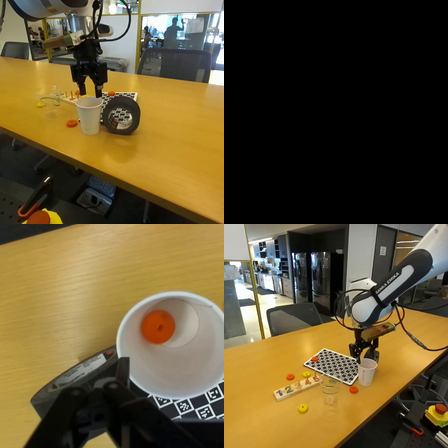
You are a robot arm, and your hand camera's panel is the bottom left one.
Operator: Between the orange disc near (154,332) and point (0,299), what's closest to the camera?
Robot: the orange disc near (154,332)
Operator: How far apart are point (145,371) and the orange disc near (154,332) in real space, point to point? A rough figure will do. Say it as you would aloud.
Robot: sixty millimetres
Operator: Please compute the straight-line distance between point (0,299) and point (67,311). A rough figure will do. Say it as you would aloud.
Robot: ninety-three millimetres
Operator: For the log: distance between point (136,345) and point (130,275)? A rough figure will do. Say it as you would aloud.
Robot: ninety-nine millimetres
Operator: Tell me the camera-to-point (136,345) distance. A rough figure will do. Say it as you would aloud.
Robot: two hundred twelve millimetres
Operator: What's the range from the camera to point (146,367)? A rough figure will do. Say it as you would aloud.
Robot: two hundred three millimetres
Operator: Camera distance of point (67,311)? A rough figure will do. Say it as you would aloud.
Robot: three hundred two millimetres
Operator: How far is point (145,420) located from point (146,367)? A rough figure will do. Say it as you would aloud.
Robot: one hundred eighteen millimetres
